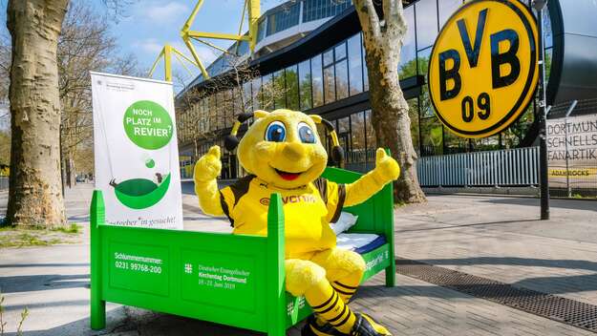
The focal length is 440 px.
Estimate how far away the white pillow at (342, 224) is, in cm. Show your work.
Opposite edges: (334, 233), (358, 215)
Actual span ≈ 32.6 cm
Apparent span = √((358 - 334)² + (233 - 215)²) = 30 px
Distance from the camera = focal length × actual span / apparent span = 440 × 32.6 / 30 = 478.1 cm
